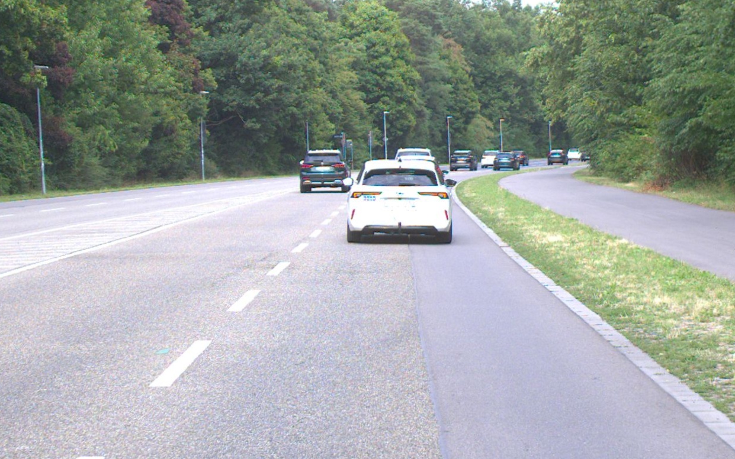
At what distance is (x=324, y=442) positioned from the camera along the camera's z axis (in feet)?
35.6

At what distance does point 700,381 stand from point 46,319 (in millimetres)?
6935

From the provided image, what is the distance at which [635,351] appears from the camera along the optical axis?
15986mm

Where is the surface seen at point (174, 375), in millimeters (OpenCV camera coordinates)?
(-1307, 981, 13762)

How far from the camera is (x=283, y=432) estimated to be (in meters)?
11.1

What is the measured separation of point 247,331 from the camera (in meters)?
17.0

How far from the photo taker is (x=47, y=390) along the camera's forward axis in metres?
12.9

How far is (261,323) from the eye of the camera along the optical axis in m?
17.7

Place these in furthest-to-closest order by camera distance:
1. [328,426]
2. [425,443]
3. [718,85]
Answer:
[718,85] → [328,426] → [425,443]

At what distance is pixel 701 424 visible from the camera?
11.6m

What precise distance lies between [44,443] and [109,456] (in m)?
0.66

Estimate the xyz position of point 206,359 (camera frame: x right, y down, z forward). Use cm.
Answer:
(-117, 94, 1481)

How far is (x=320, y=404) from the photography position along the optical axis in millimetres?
12304

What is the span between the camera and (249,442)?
35.1ft

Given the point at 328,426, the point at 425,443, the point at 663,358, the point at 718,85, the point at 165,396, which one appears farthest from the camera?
the point at 718,85

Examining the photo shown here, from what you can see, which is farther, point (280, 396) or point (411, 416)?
point (280, 396)

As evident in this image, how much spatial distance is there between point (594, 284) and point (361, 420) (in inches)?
474

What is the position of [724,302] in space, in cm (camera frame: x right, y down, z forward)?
(345, 70, 1955)

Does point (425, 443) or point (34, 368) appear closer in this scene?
point (425, 443)

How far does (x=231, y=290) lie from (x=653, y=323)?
5.62m

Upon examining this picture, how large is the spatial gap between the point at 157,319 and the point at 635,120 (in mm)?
59873

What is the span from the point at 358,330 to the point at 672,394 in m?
4.60

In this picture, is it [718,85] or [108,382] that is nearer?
[108,382]
